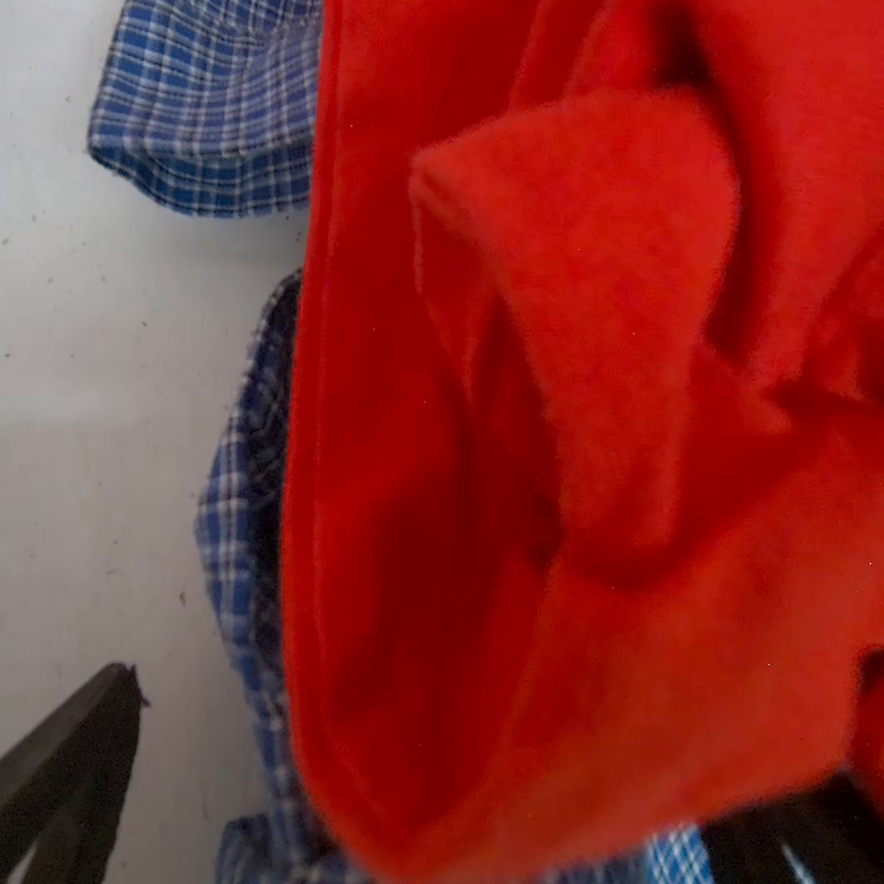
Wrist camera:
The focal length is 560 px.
Input: Are your fingers closer to the blue checked shirt @ x=291, y=833 or the cloth @ x=202, y=119? Reply in plain English.
Output: The closer one is the blue checked shirt.
